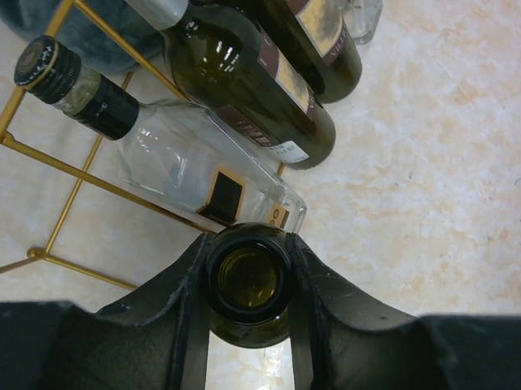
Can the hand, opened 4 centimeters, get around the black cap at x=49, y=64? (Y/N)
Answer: Y
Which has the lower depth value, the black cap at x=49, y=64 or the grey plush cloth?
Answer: The closer one is the black cap.
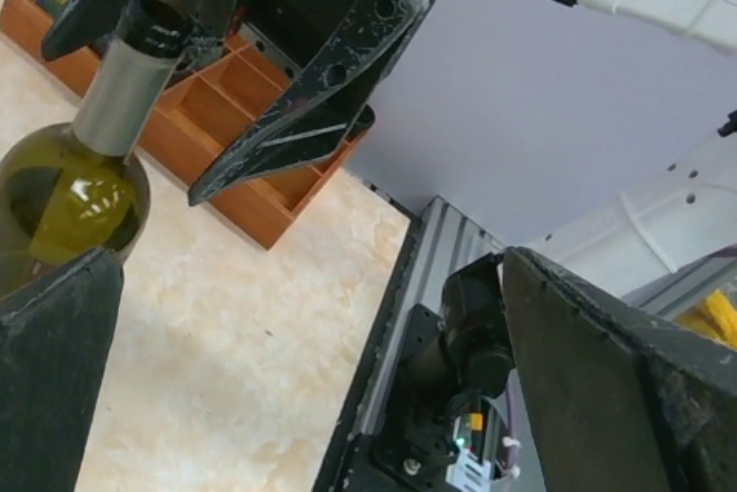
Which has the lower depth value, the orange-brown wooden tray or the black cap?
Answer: The closer one is the black cap.
